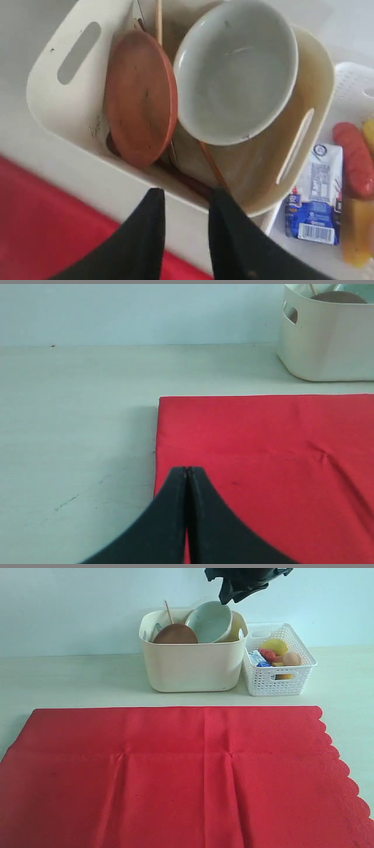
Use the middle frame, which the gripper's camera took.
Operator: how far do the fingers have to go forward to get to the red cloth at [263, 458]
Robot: 21.4 centimetres.
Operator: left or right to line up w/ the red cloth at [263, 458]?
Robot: Right.
